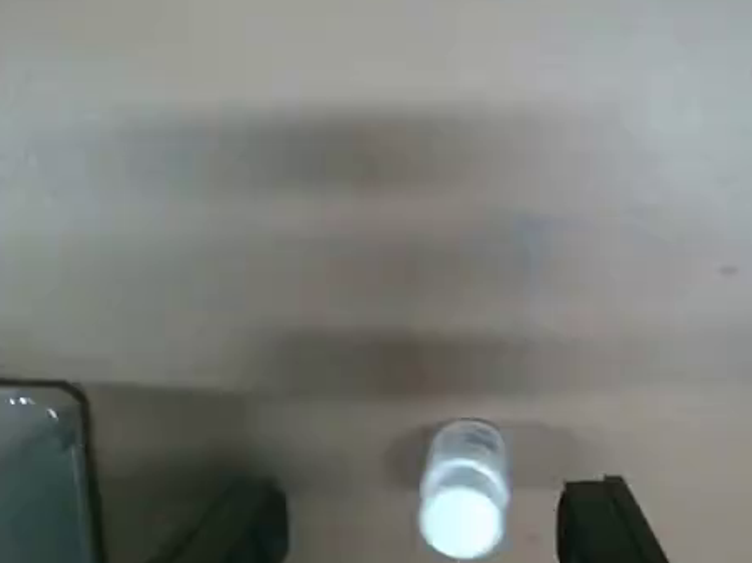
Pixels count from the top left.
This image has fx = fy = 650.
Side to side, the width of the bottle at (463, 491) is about 34 millimeters.
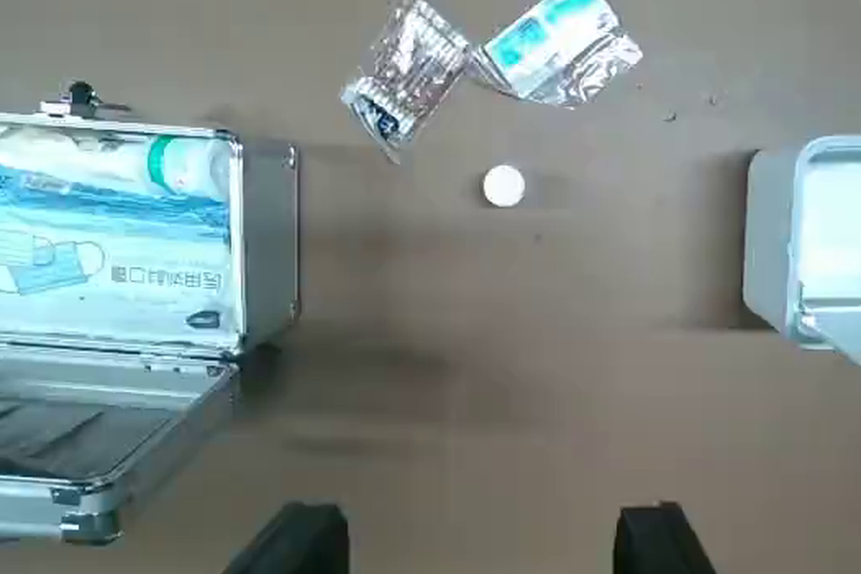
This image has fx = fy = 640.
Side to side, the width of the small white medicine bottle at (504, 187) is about 36 millimeters.
